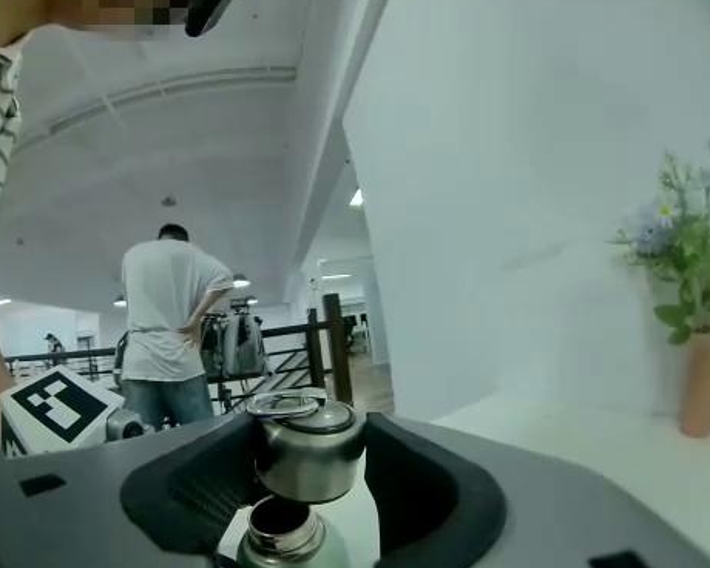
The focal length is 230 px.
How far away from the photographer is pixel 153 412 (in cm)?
72.0

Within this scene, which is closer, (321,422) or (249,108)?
(321,422)

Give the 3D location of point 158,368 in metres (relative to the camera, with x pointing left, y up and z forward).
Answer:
(0.866, -0.374, 0.767)

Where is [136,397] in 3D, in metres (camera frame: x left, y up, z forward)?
(0.955, -0.506, 0.683)

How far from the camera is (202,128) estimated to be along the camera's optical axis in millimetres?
2199

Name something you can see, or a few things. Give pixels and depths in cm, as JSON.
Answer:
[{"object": "metal lid", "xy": [309, 451], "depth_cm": 8.3}]

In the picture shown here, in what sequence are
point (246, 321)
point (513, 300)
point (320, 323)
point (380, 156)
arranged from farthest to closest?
point (320, 323) → point (246, 321) → point (380, 156) → point (513, 300)

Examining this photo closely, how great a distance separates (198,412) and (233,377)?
0.396 m

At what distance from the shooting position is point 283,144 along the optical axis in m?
2.940

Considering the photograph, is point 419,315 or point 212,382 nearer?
point 419,315

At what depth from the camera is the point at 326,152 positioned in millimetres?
1535

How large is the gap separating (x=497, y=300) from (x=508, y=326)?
6.3 cm

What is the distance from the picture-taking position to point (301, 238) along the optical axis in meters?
3.029

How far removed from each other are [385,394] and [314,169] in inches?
107.08

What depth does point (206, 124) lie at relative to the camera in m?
2.161

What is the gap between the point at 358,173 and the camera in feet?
3.806

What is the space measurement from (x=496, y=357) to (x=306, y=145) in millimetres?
2108

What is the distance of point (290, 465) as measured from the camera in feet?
0.267
